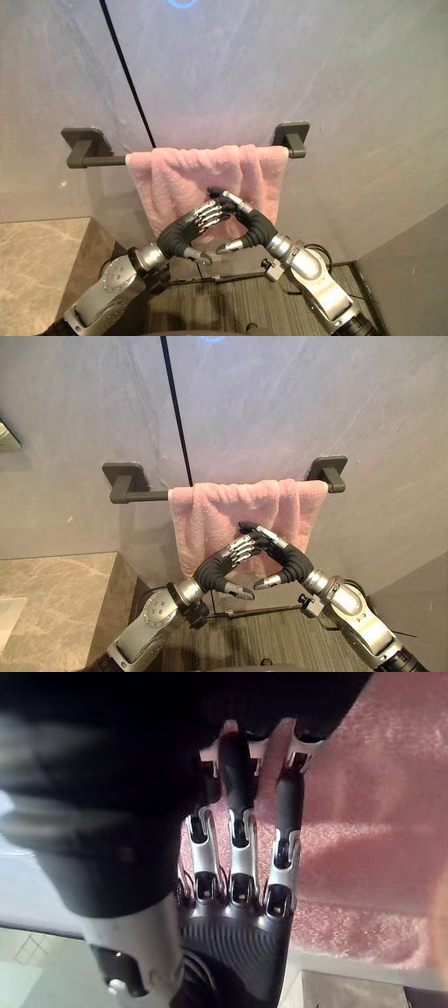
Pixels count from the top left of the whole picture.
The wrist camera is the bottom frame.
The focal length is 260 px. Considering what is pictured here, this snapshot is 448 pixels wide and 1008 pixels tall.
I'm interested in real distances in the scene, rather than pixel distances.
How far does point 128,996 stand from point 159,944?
20 millimetres

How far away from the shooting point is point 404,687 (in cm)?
12.7

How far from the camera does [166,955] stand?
0.067m

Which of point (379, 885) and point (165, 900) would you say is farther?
point (379, 885)

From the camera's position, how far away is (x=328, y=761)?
6.08 inches

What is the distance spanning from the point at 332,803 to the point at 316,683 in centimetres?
10.7

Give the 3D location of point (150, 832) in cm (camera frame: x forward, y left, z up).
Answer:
(5.2, 1.5, 0.1)

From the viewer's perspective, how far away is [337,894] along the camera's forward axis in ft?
0.709

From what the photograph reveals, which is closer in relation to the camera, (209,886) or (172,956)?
(172,956)

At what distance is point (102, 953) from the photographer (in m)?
0.060

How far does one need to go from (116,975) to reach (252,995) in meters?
0.086

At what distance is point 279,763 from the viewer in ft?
0.492

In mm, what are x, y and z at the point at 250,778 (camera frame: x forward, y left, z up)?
(130, -13, 30)

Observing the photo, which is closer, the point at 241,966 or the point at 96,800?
the point at 96,800

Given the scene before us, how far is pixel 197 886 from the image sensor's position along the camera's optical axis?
0.460 ft

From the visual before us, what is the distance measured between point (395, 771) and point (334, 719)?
0.093 m

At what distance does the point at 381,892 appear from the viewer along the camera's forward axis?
20.4 centimetres
